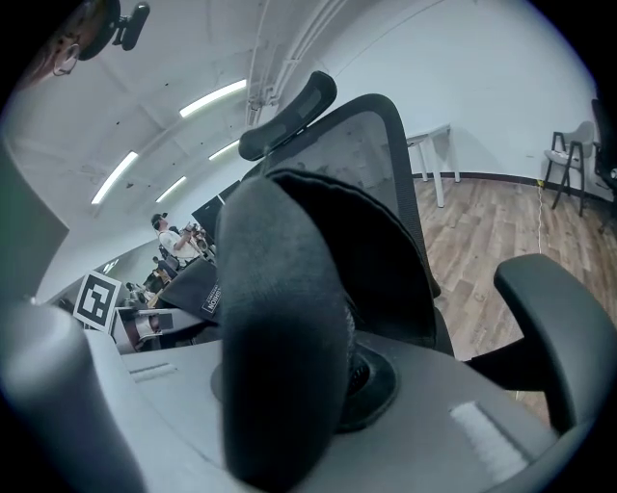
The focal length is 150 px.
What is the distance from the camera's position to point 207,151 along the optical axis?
3.71 meters

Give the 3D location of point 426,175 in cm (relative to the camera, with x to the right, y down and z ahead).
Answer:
(178.0, -109.9, 170.2)

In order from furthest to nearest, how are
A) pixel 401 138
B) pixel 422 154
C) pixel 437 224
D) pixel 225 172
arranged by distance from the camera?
1. pixel 225 172
2. pixel 422 154
3. pixel 437 224
4. pixel 401 138

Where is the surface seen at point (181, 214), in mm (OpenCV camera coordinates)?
(-4377, -1196, 4060)

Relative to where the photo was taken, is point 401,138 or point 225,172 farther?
point 225,172

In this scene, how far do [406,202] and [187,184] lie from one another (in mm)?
6032

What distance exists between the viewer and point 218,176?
14.435ft

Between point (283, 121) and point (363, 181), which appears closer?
point (363, 181)

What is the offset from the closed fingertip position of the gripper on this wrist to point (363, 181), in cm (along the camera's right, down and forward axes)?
(13.4, -20.6, 19.7)

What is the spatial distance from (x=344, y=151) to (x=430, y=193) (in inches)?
75.33

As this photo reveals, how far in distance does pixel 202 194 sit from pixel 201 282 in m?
5.73

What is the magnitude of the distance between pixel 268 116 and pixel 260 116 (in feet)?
0.90

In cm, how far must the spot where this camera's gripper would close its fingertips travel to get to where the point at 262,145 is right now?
50.5

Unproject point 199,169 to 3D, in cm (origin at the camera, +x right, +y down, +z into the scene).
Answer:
(-373.6, -270.6, 395.9)

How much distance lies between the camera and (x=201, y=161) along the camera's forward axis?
385.0 cm

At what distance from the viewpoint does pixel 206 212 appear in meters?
1.65

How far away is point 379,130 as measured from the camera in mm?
255

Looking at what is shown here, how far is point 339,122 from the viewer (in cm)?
29.3

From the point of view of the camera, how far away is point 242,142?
41.0 centimetres

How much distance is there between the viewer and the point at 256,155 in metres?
0.41

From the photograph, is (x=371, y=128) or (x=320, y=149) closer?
(x=371, y=128)

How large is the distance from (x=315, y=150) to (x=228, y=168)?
225.14 inches

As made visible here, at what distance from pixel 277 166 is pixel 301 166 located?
87 millimetres

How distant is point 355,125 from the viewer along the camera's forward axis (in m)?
0.28

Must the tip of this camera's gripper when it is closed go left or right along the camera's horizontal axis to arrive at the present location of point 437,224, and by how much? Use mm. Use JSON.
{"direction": "right", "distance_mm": 1163}

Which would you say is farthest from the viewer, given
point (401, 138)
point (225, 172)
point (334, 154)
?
point (225, 172)
